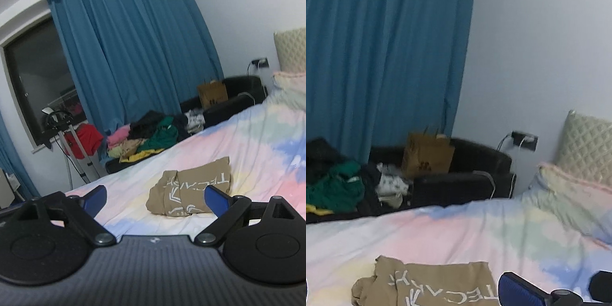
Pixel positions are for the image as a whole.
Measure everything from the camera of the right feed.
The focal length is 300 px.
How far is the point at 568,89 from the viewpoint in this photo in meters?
1.609

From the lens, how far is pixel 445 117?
7.364ft

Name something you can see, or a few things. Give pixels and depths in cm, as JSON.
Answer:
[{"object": "matching pillow", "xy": [600, 204], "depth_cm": 117.8}, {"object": "folded tan garment", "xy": [429, 298], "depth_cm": 47.2}]

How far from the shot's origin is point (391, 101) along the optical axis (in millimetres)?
1907

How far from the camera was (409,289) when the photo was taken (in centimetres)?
47.8

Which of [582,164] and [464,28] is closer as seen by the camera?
[582,164]

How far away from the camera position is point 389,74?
1851mm

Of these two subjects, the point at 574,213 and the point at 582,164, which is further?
the point at 582,164

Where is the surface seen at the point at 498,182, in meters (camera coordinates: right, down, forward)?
(0.231, 0.165, 1.715)

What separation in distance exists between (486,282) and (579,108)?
4.190 ft

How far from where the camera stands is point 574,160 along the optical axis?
1441 millimetres

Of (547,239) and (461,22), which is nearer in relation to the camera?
(547,239)

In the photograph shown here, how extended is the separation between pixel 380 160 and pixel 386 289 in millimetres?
1486

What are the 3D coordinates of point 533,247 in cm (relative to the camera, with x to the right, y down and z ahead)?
(23.0, 27.1, 84.4)

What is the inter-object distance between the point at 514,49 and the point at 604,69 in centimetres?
64.9

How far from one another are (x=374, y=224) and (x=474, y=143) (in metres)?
1.301

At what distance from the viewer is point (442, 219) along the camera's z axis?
2.912ft

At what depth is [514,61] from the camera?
1888 millimetres
